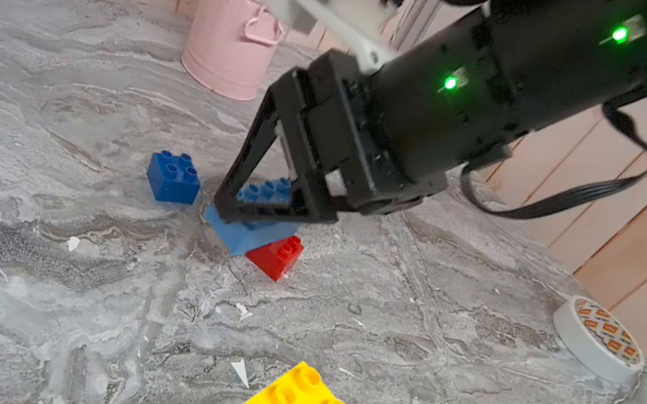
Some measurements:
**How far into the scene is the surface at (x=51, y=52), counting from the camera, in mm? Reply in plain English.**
In this image, the depth of the surface at (x=51, y=52) is roughly 455 mm.

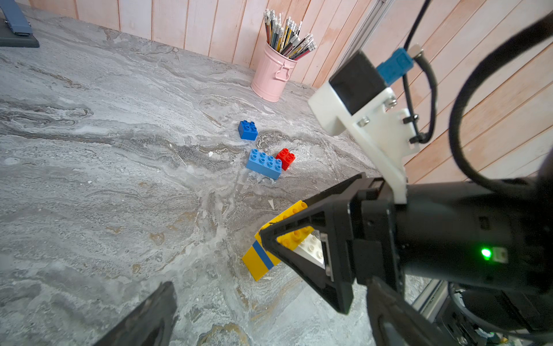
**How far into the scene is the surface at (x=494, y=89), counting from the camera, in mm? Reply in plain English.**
In this image, the depth of the surface at (x=494, y=89) is roughly 486 mm.

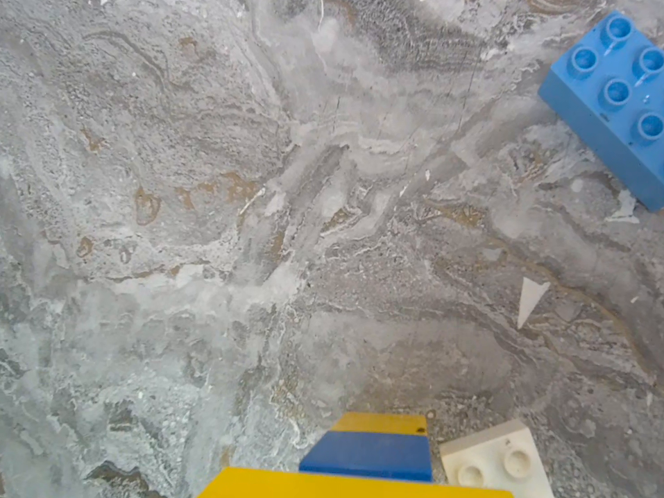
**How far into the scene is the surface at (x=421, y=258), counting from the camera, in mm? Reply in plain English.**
In this image, the depth of the surface at (x=421, y=258) is roughly 189 mm.

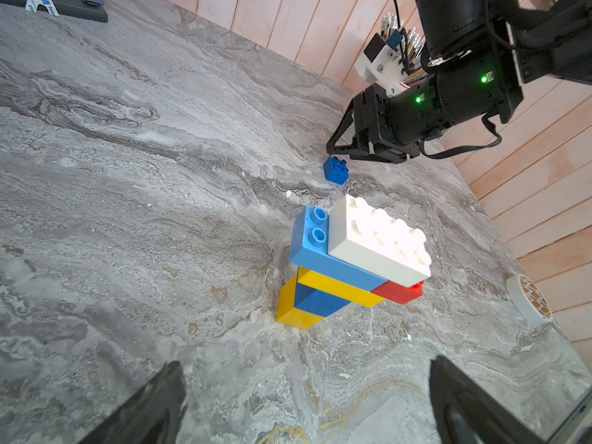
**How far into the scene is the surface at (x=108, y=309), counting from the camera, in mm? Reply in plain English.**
In this image, the depth of the surface at (x=108, y=309) is roughly 180 mm.

